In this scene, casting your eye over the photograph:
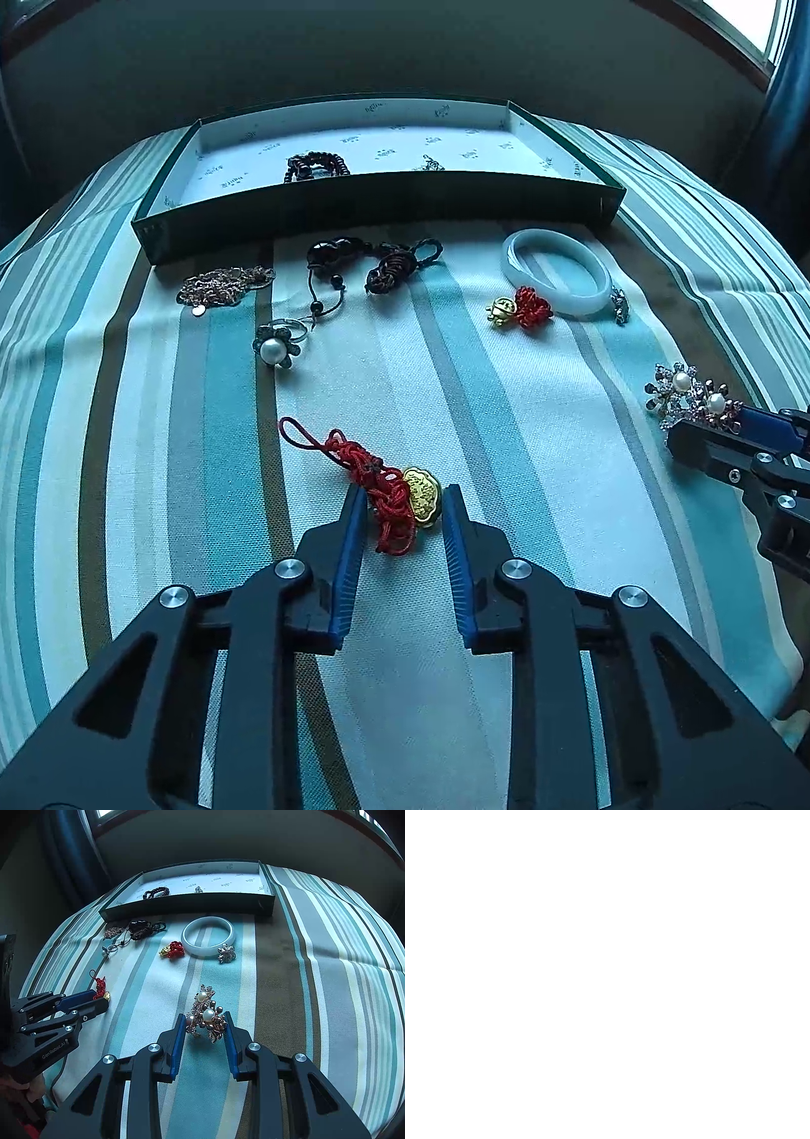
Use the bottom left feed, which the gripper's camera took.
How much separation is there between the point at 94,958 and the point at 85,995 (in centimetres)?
9.9

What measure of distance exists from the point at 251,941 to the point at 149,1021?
0.485ft

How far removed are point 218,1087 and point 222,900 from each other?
8.78 inches

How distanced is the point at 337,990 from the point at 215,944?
15.7 cm

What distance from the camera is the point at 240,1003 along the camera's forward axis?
141 mm

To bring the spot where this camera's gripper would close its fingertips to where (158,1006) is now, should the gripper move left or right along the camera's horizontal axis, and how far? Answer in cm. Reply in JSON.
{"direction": "left", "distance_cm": 4.8}

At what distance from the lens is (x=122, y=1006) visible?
0.518 ft

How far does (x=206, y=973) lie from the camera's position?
16.4 cm

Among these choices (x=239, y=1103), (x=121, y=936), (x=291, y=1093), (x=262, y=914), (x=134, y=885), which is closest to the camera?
(x=291, y=1093)

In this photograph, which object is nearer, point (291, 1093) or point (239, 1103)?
point (291, 1093)

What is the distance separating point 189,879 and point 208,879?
0.048 metres

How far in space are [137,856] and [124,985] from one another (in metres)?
0.873

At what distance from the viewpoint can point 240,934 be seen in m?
0.189

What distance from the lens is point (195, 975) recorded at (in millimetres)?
165

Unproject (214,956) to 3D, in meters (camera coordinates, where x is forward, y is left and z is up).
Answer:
(0.174, -0.012, 0.026)

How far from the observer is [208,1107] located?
0.095 m

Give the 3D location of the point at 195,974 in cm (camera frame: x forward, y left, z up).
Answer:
(16.5, 0.9, 0.5)

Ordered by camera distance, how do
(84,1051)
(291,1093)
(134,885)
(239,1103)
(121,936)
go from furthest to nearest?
(134,885) > (121,936) > (84,1051) > (239,1103) > (291,1093)

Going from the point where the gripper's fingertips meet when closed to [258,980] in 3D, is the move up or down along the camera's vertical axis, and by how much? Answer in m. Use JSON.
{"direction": "up", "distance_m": 0.036}

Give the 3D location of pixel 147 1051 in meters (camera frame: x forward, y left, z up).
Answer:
(0.074, 0.031, -0.039)

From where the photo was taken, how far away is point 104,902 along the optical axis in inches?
16.17

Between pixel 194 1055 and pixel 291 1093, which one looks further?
pixel 194 1055

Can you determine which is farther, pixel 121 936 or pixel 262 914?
pixel 121 936

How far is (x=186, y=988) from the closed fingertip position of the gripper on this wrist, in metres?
0.045

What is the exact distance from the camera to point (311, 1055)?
0.330ft

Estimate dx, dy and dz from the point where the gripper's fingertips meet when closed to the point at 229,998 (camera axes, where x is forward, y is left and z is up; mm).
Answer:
(16, -23, 18)

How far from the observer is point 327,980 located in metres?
0.134
